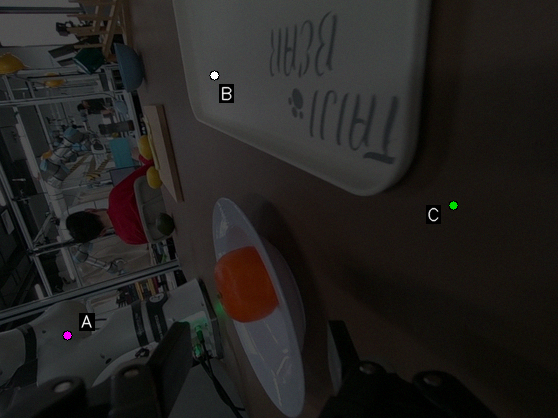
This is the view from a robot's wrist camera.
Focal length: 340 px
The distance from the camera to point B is 36 cm.
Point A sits 77 cm from the camera.
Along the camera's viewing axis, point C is 13 cm out.
